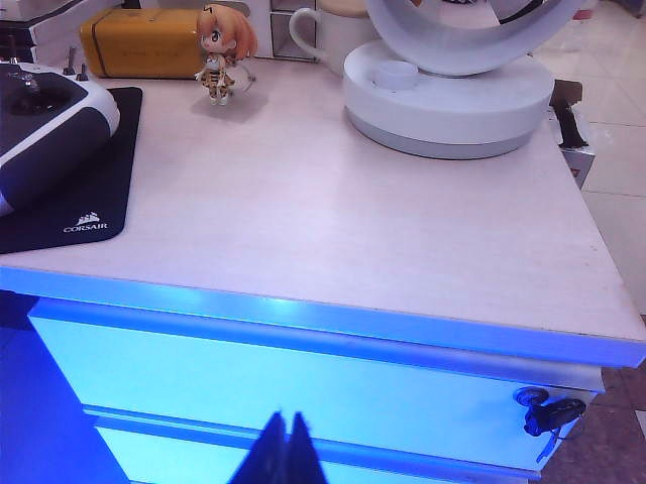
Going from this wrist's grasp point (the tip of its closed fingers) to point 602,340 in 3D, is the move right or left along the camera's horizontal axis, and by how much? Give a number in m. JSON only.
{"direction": "right", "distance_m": 0.173}

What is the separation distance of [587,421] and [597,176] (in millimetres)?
1154

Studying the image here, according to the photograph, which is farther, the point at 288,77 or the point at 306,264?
the point at 288,77

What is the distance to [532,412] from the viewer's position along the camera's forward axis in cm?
31.9

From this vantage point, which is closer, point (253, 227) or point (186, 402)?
point (253, 227)

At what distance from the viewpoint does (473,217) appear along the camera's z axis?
0.36 metres

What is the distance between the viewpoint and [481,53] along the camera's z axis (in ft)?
1.39

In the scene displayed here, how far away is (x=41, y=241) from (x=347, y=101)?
0.29 metres

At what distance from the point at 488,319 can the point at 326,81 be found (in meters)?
0.38

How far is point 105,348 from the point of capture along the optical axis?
364mm

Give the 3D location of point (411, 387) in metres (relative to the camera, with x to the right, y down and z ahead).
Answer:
(0.061, 0.109, 0.341)

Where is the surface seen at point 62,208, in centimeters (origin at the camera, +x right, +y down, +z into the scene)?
(-20.3, -2.5, 35.1)

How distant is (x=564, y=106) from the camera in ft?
4.26

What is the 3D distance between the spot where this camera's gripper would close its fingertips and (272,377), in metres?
0.27

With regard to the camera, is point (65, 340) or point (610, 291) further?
point (65, 340)

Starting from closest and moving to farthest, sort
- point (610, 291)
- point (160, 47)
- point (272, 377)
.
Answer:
point (610, 291)
point (272, 377)
point (160, 47)

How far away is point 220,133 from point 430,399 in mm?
311

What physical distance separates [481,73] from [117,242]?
0.36 meters

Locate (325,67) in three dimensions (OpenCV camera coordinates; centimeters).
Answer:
(-0.4, -22.6, 59.8)

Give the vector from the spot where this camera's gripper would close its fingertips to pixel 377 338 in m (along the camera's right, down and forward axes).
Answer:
(0.041, 0.027, 0.206)

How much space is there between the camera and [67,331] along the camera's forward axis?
1.169 ft

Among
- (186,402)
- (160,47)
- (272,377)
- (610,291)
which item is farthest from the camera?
(160,47)

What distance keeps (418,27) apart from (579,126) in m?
0.97

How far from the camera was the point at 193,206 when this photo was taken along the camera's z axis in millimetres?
364

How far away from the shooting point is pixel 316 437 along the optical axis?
0.41 meters

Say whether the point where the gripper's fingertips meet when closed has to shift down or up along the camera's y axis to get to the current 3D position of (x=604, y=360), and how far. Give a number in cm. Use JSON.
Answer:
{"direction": "down", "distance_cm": 3.7}

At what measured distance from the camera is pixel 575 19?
10.206ft
